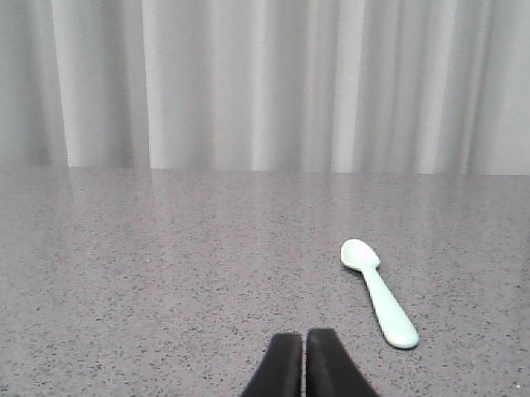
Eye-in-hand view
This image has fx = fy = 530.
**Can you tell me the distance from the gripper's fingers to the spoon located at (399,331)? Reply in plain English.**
The gap between the jaw tips and the spoon located at (399,331) is about 244 mm.

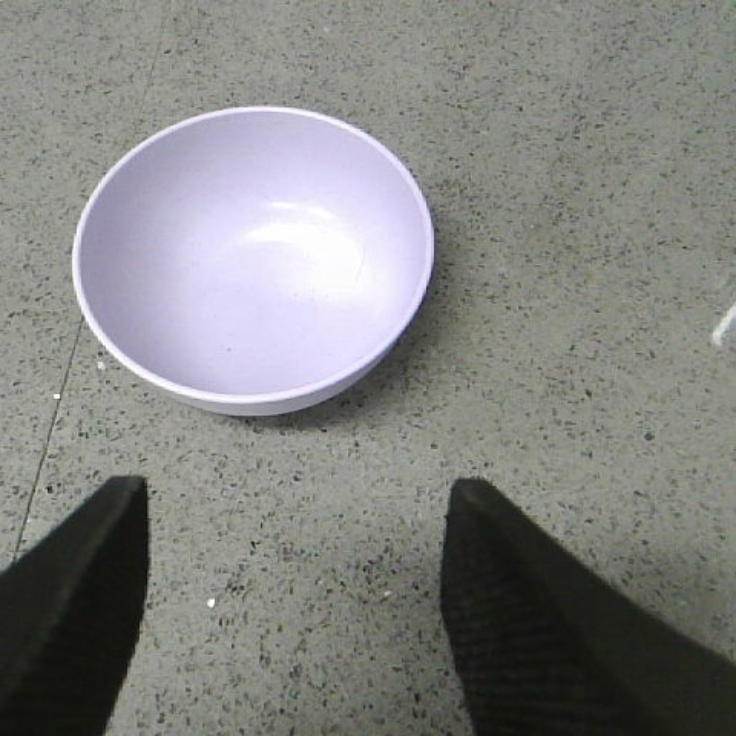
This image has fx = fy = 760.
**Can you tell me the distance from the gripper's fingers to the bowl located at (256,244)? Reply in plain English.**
The gap between the jaw tips and the bowl located at (256,244) is about 232 mm.

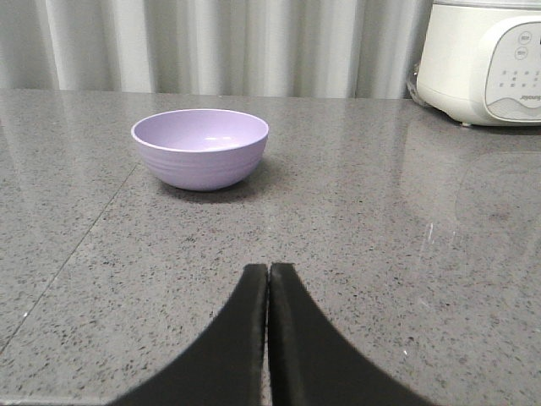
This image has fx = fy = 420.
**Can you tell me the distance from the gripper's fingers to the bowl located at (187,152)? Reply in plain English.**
The gap between the jaw tips and the bowl located at (187,152) is about 252 mm.

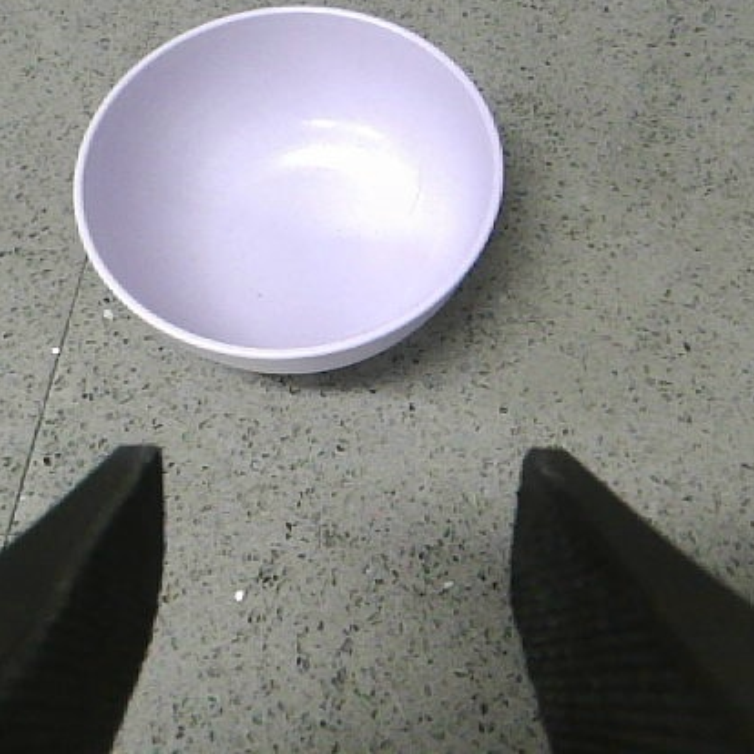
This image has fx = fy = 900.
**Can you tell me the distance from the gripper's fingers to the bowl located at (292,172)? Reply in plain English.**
The gap between the jaw tips and the bowl located at (292,172) is about 231 mm.

